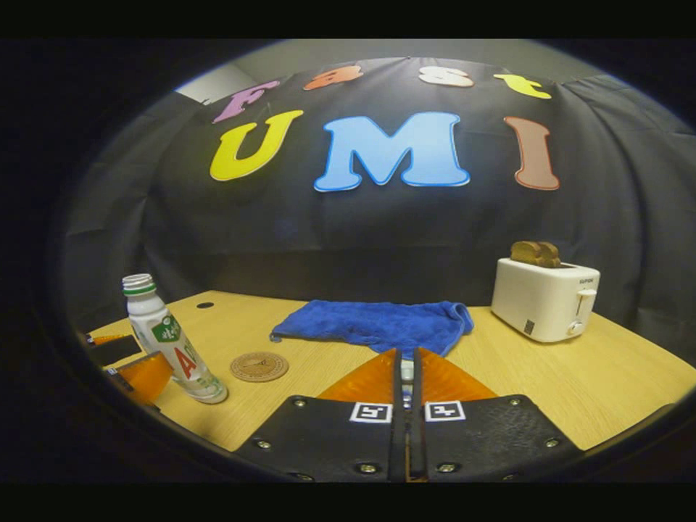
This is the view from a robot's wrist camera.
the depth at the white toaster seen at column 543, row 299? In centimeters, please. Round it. approximately 23 centimeters
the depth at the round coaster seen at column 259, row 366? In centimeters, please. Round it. approximately 27 centimeters
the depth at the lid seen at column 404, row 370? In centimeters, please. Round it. approximately 10 centimeters
